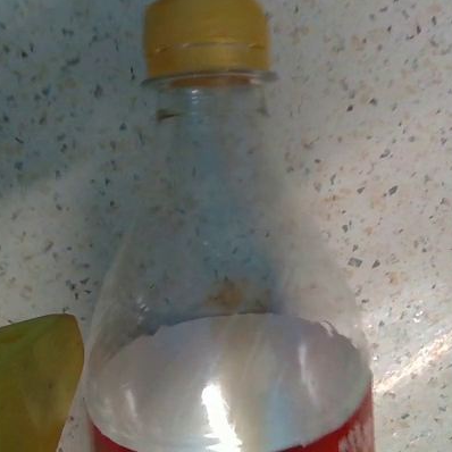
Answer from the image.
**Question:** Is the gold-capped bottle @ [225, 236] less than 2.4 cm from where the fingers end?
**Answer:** no

